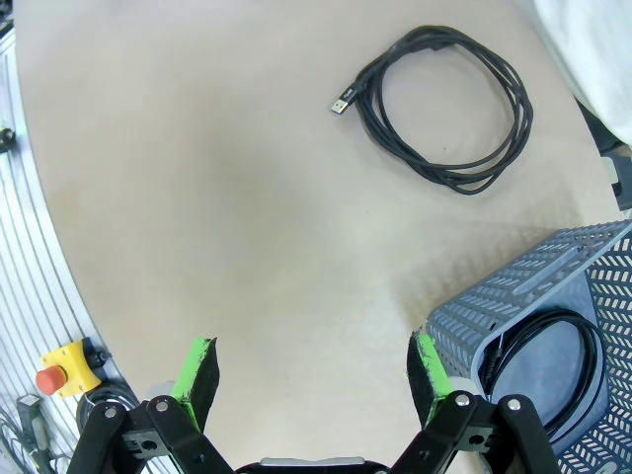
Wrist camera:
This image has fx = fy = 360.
Q1. what is distance of pixel (413, 90) to the camera
Tell me briefly.
A1. About 316 millimeters.

Q2. How far would I have to move to get from pixel (406, 275) to pixel (370, 210) in a straight line? Tell me briefly.
A2. I'd say 68 millimeters.

Q3. the camera and pixel (534, 242) more than 400 millimeters apart? (yes/no)
A3. no

Q4. What depth does the camera see pixel (370, 210) at? Tell me briefly.
A4. 319 millimeters from the camera.

Q5. How far do you reckon pixel (534, 242) is from pixel (95, 107)? Tell me briefly.
A5. About 484 millimeters.

Q6. How far from the camera would you say pixel (406, 275) is? Tell me briefly.
A6. I'd estimate 321 millimeters.

